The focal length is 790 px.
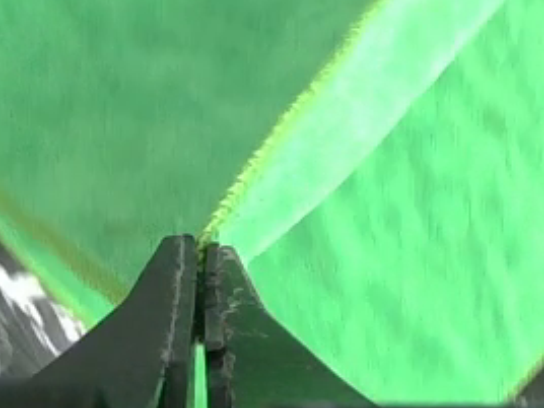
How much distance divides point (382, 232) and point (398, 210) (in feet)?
0.042

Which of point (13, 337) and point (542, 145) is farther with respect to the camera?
point (542, 145)

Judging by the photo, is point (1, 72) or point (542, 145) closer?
point (1, 72)

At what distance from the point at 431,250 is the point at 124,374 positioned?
287mm

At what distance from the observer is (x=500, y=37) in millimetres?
376

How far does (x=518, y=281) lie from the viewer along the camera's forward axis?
0.381 m

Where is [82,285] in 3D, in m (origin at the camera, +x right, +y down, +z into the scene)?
(-0.070, 0.030, 0.288)

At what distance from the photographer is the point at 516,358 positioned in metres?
0.381

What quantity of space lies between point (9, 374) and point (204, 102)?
0.408ft

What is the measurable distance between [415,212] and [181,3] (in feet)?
0.449

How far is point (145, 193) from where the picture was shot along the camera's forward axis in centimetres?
28.9

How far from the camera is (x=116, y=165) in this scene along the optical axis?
290mm

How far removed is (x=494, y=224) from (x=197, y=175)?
15.5 centimetres

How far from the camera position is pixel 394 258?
35.0cm

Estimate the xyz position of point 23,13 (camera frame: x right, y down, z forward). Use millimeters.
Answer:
(-92, -70, 282)

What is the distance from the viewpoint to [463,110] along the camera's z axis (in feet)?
1.202

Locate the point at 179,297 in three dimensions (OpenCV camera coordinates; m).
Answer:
(-0.013, 0.013, 0.113)

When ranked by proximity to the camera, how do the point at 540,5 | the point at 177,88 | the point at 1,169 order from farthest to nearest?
the point at 540,5 → the point at 177,88 → the point at 1,169

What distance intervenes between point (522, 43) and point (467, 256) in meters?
0.106

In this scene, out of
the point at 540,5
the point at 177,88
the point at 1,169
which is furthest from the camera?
the point at 540,5

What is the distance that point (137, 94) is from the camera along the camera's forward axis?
29.6 centimetres

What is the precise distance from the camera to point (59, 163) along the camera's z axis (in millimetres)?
285
